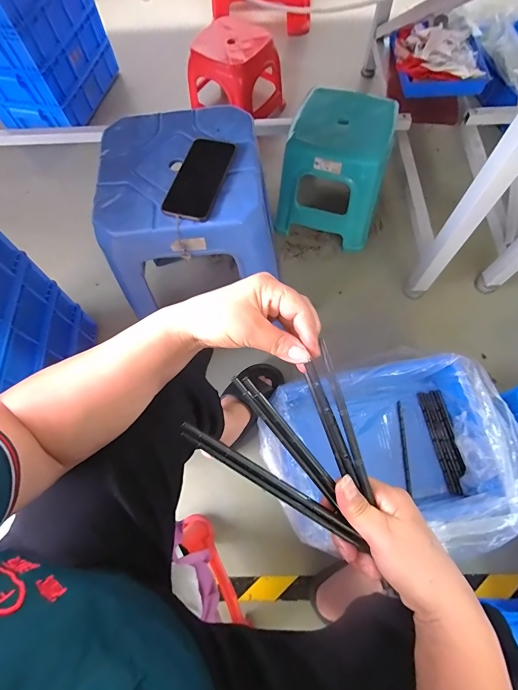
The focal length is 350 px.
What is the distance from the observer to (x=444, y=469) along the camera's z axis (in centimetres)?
77.9

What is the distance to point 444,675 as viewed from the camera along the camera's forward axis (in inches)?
9.53

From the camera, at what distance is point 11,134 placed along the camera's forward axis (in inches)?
41.92

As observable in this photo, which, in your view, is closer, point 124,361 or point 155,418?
point 124,361

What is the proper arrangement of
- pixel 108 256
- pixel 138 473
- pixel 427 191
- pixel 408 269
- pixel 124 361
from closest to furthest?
pixel 124 361 → pixel 138 473 → pixel 108 256 → pixel 408 269 → pixel 427 191

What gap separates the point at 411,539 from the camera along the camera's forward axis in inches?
10.38

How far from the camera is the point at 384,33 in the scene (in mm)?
1129

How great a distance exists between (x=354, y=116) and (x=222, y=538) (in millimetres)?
1020

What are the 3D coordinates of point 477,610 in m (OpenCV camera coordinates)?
(0.155, 0.188, 0.245)

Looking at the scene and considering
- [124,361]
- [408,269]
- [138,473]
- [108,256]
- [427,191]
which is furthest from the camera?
[427,191]

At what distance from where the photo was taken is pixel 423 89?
101.4 centimetres

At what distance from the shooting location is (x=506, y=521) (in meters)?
0.60

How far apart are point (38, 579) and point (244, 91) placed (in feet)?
4.17

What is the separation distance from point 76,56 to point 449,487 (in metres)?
1.71

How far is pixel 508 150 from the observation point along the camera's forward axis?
0.55 m

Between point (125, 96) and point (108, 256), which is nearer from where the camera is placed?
point (108, 256)

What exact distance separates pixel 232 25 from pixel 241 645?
1435 millimetres

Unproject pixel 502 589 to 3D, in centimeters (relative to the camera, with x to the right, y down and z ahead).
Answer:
(49.9, 50.0, 70.6)

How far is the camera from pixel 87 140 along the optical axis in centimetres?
107.8

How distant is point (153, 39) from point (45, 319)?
1.17 m

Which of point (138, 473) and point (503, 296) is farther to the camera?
point (503, 296)

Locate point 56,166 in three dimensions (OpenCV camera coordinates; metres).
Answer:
(-0.651, -0.575, 1.113)

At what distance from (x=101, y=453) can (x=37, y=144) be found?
1.12 meters
